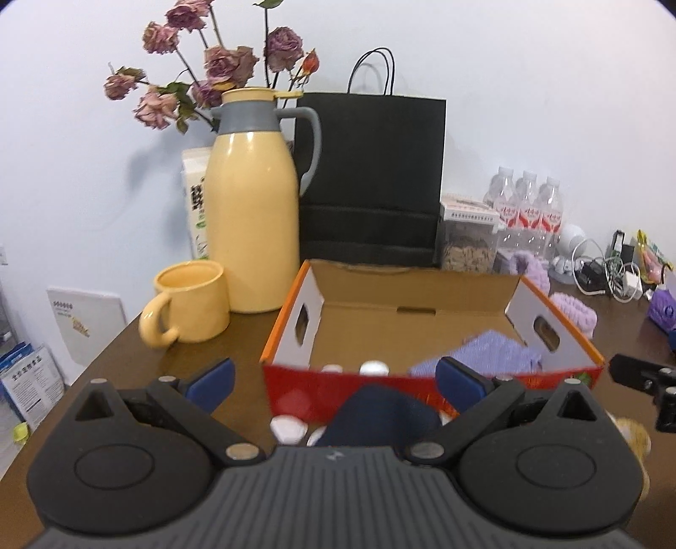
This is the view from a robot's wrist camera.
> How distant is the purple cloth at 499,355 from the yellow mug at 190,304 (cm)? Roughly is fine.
About 37 cm.
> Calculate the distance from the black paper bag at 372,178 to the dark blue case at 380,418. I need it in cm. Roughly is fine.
About 41 cm.
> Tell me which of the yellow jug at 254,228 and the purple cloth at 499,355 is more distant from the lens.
The yellow jug.
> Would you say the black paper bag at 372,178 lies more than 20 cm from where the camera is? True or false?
True.
